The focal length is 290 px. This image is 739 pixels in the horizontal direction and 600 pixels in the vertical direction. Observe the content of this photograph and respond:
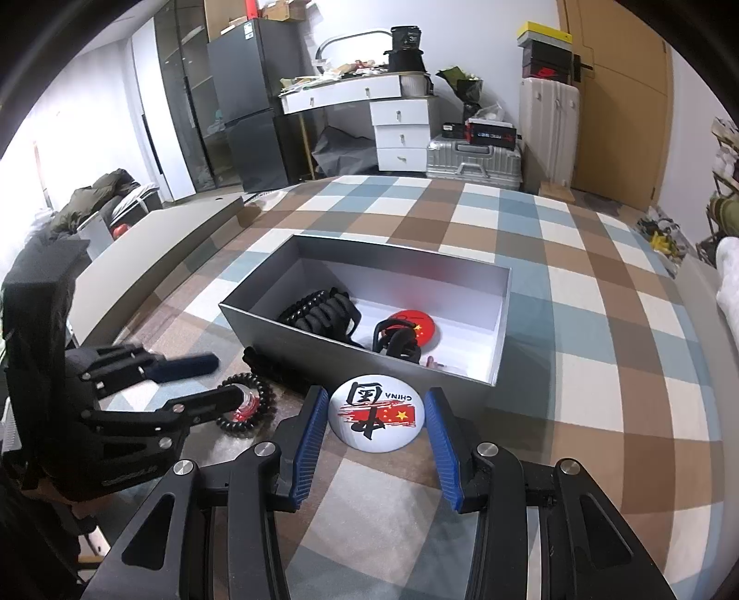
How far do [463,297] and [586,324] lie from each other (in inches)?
5.08

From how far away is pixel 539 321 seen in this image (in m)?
0.22

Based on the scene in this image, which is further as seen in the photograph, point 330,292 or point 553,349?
point 330,292

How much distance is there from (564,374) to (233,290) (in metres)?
0.25

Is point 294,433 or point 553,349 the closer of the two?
point 294,433

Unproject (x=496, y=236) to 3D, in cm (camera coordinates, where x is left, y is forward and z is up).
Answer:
(-14.7, 32.1, 10.4)

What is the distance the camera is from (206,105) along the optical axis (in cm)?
151.1

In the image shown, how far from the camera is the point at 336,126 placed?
1.81m

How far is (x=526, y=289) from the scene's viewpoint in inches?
9.80

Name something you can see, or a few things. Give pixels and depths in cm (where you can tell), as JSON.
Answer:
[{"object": "black beaded bracelet", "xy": [265, 397]}, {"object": "open grey rectangular box", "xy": [499, 322]}, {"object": "round white badge", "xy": [376, 415], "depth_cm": 11.4}]

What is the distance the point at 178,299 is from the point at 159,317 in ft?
0.12

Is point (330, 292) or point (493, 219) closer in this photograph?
point (330, 292)

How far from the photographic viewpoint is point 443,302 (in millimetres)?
216

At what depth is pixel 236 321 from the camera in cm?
18.0

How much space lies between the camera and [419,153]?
1423 millimetres

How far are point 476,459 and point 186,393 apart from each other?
0.763ft

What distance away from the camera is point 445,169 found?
1.22 m

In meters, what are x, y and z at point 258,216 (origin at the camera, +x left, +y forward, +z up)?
(0.207, 0.445, 0.182)
